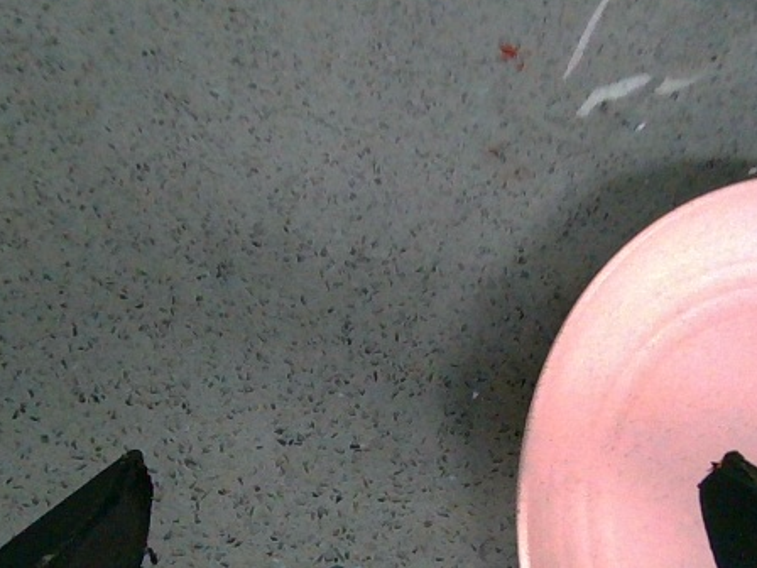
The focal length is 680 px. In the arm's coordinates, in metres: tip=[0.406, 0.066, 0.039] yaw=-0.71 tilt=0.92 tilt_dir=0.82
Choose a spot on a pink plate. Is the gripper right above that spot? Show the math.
Pink plate: at (742, 330)
Spot straight below the gripper: (369, 548)
Error right in the image ≈ 0.130 m
Error up in the image ≈ 0.073 m
Image right, in the arm's axes = (cos(yaw), sin(yaw)) = (cos(-0.71), sin(-0.71)) = (0.758, -0.652)
Image up, in the arm's axes = (-sin(yaw), cos(yaw)) = (0.652, 0.758)
Move = error right · image right + error up · image up = 0.130 · (0.758, -0.652) + 0.073 · (0.652, 0.758) = (0.146, -0.029) m
Target = tip + move = (0.406, 0.066) + (0.146, -0.029) = (0.552, 0.037) m
Distance to move = √(0.146² + (-0.029)²) = 0.149 m
Lined up (within 0.02 m)? 0.149 ≥ 0.02, so no
